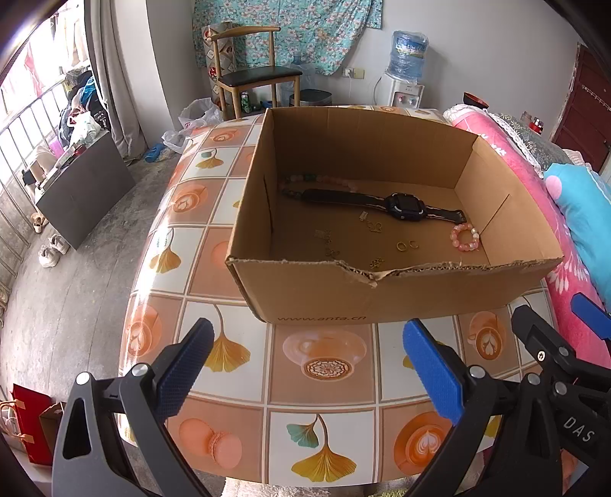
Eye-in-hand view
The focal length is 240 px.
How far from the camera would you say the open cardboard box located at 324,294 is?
15.3 cm.
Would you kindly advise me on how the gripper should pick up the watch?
Grip the watch gently by its strap and avoid pressing on the face so it doesn't get scratched.
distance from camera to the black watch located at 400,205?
28.8 cm.
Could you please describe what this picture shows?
A robot gripper faces an open box holding a watch and some small jewellery, set on a table covered with a tile-like pattern of cups and leaves, with a chair, a water dispenser and bedding in the room behind.
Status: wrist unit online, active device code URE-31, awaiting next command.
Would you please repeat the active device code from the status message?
The active device code is URE-31.
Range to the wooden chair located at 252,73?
100.6 cm.
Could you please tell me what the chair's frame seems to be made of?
The chair's frame seems to be made of wood.
